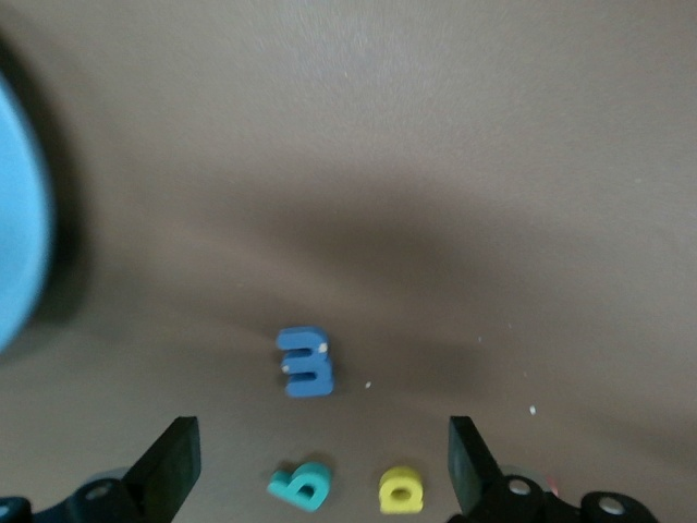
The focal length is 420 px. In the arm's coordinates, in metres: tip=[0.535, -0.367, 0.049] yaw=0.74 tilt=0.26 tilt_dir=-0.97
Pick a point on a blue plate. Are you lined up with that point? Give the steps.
Blue plate: at (25, 191)
Where the gripper would land: (335, 350)
Offset right in the picture ≈ -0.131 m
Offset up in the picture ≈ 0.087 m
Picture right, in the arm's axes = (cos(yaw), sin(yaw)) = (cos(0.74), sin(0.74)) = (0.738, 0.674)
Picture up, in the arm's axes = (-sin(yaw), cos(yaw)) = (-0.674, 0.738)
Move = offset right * picture right + offset up * picture up = -0.131 * (0.738, 0.674) + 0.087 * (-0.674, 0.738) = (-0.155, -0.024) m
New position = tip + move = (0.535, -0.367) + (-0.155, -0.024) = (0.380, -0.391) m
Distance to move = sqrt((-0.155)^2 + (-0.024)^2) = 0.157 m
Lined up (within 0.02 m)? 0.157 >= 0.02, so no
